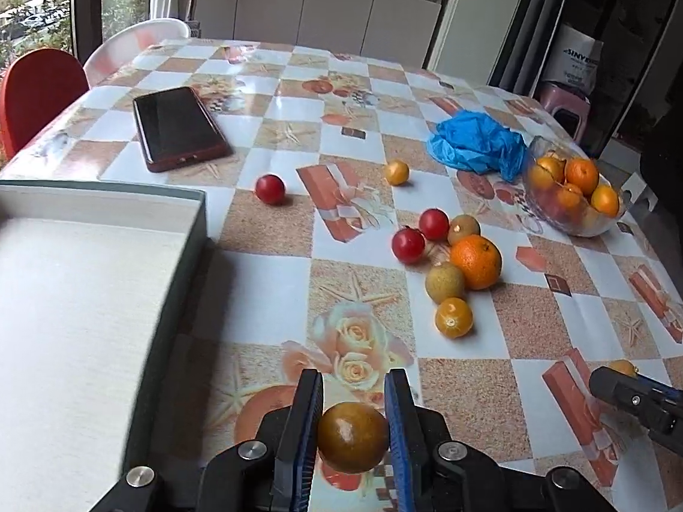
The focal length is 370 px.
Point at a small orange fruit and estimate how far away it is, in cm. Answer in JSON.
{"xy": [352, 436], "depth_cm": 10.3}
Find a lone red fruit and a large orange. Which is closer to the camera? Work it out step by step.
Lone red fruit: pixel (271, 189), depth ≈ 25.9 cm
Large orange: pixel (477, 262), depth ≈ 23.5 cm
Compare the depths: 23.5 < 25.9
Closer to the camera: large orange
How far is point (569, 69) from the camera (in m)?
1.295
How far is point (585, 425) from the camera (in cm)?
19.8
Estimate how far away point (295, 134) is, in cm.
34.1
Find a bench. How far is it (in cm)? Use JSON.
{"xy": [571, 100], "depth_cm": 139.1}
